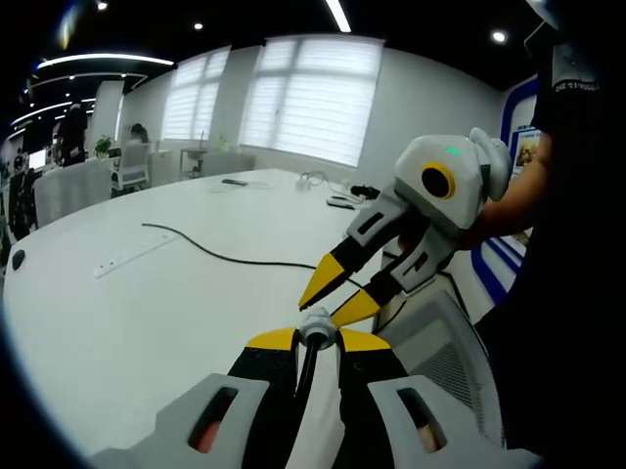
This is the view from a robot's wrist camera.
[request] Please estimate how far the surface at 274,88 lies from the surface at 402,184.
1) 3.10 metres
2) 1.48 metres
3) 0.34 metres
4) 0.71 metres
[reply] 1
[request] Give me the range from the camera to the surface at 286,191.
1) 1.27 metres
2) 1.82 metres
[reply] 1
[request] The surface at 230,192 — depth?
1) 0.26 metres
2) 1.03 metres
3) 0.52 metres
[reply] 2
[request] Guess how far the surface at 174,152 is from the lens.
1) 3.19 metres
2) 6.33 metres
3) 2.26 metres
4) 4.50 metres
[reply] 1
